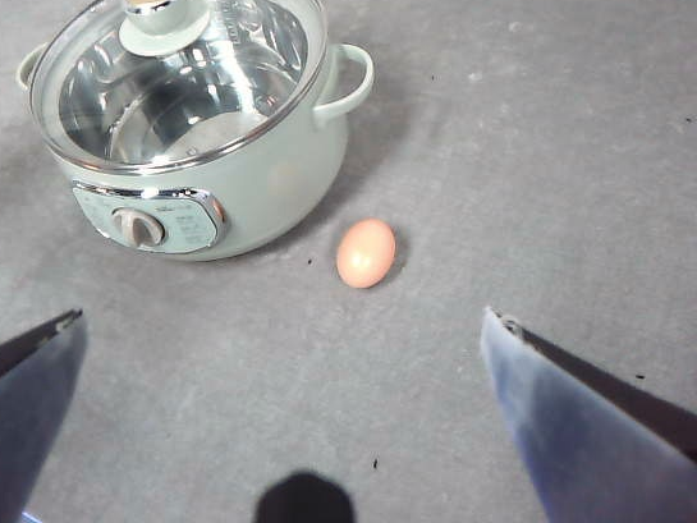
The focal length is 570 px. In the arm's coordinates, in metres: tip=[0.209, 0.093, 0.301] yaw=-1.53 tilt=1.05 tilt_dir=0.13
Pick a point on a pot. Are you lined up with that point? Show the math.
Pot: pixel (264, 183)
Spot straight below the gripper: below the image
Error right in the image: about -0.053 m
Error up in the image: about 0.213 m
Image right, in the arm's axes = (cos(yaw), sin(yaw)) = (cos(-1.53), sin(-1.53)) = (0.041, -0.999)
Image up, in the arm's axes = (-sin(yaw), cos(yaw)) = (0.999, 0.041)
Move = error right * image right + error up * image up = -0.053 * (0.041, -0.999) + 0.213 * (0.999, 0.041) = (0.211, 0.062) m
Target = tip + move = (0.209, 0.093) + (0.211, 0.062) = (0.420, 0.155) m
Length of the move = sqrt(0.211^2 + 0.062^2) = 0.220 m
Lined up (within 0.02 m)? 0.220 >= 0.02, so no
